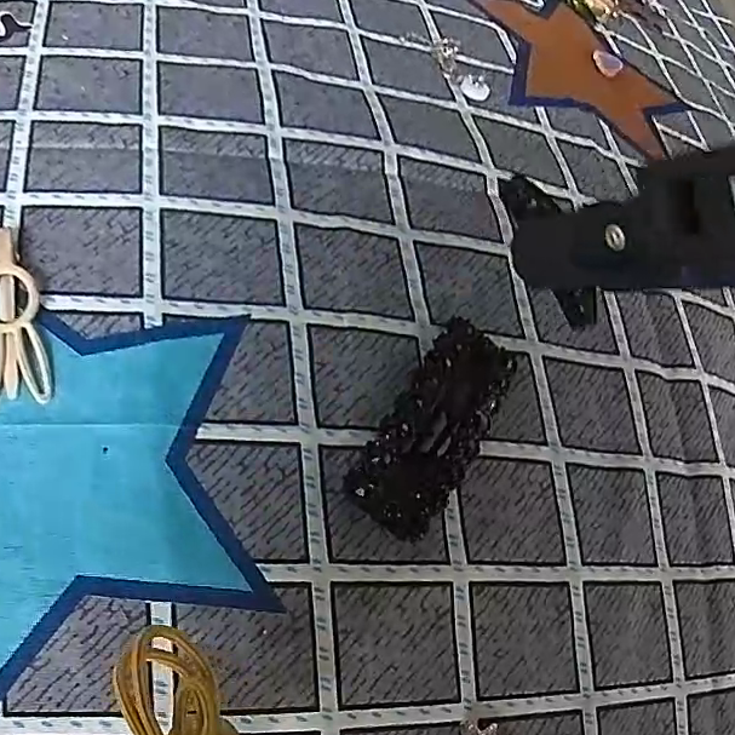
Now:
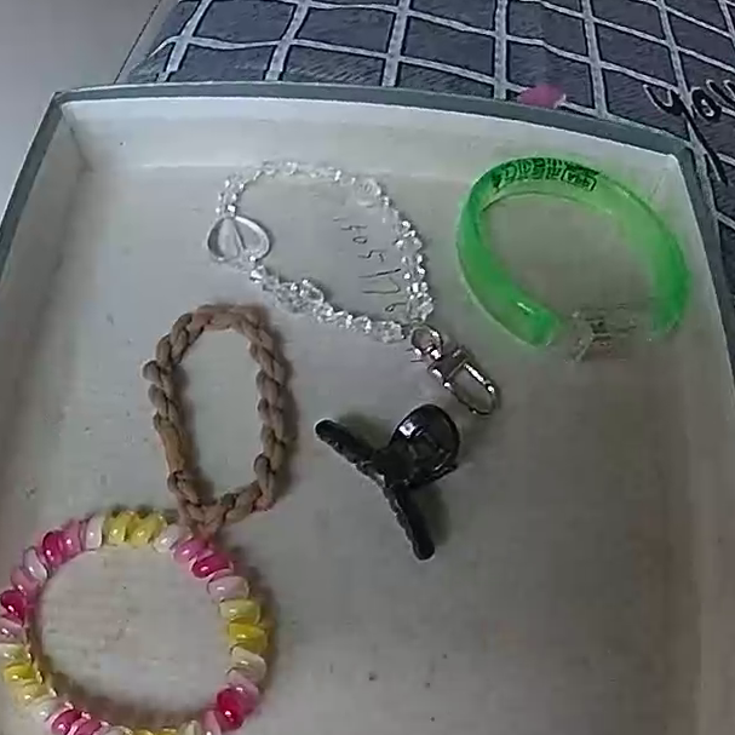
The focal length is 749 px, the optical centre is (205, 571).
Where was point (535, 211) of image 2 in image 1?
out of view
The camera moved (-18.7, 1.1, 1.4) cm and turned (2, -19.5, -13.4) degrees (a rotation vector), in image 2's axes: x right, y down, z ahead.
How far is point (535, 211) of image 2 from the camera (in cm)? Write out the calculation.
Match in image 1: out of view, so can't triangulate
Depth by eye ≈ 20.8 cm
